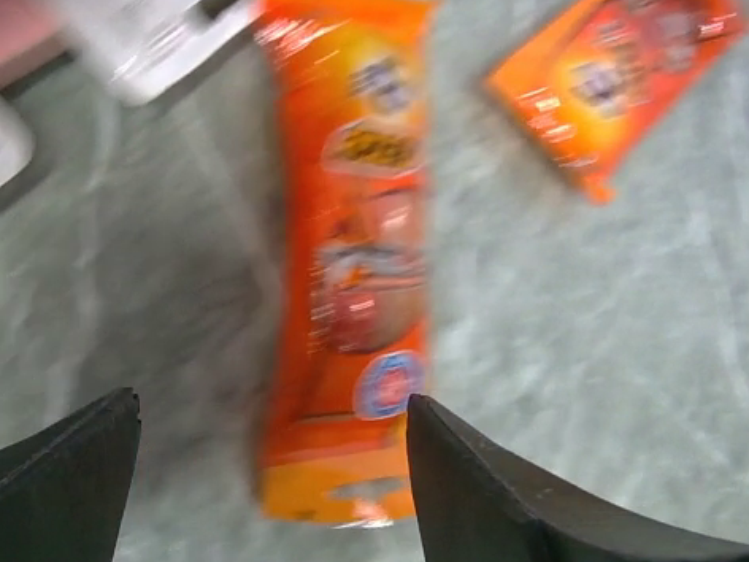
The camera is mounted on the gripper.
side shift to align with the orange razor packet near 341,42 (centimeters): right by 1.9
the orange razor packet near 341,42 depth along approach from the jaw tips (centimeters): 11.4
